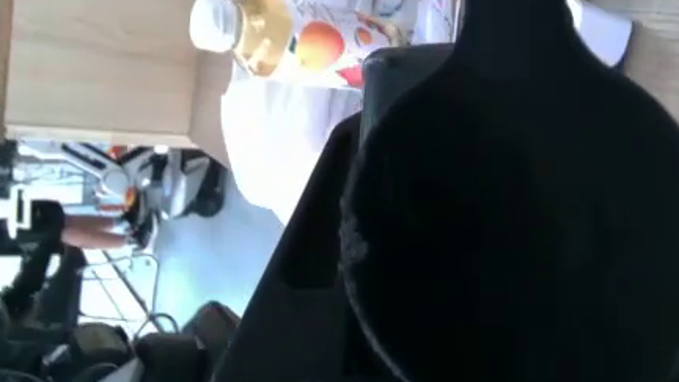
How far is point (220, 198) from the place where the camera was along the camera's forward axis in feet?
8.257

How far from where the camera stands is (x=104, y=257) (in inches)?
135.71

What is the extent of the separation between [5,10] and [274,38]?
0.521 metres

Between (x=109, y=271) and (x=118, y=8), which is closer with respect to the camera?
(x=118, y=8)

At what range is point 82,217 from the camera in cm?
328.0

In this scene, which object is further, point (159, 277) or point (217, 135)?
point (159, 277)

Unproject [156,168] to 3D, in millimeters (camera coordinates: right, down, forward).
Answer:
(-867, -113, 2586)

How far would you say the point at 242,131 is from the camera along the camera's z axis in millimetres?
516

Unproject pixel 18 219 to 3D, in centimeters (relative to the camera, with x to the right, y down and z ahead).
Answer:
(-157.5, 13.2, 275.1)

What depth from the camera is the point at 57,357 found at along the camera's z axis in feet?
1.901

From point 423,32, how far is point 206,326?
47.3 centimetres

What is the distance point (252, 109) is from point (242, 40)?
161mm

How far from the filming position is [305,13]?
0.404 m

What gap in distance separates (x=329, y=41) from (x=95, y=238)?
316.7 centimetres

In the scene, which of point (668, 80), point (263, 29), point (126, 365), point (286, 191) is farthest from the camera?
point (126, 365)

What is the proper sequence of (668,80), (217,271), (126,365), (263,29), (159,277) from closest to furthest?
(668,80), (263,29), (126,365), (217,271), (159,277)

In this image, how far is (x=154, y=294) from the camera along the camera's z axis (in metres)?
3.326

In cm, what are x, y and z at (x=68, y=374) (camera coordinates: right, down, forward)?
(-27.4, 18.7, 57.4)

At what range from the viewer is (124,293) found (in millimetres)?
3539

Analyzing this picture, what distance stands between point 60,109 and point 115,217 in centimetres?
274.5

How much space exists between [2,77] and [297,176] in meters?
0.479

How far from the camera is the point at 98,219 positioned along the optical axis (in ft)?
10.852
